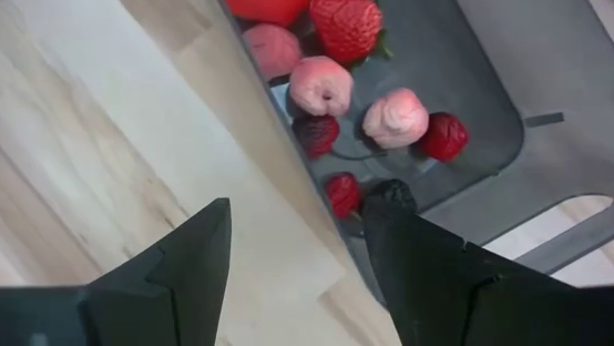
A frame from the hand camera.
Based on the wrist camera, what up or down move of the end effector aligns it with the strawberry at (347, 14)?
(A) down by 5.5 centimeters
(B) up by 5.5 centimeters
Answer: (B) up by 5.5 centimeters
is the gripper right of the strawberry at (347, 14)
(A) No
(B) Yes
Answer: (A) No
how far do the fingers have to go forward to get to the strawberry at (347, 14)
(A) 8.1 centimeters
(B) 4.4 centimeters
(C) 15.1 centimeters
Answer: (A) 8.1 centimeters
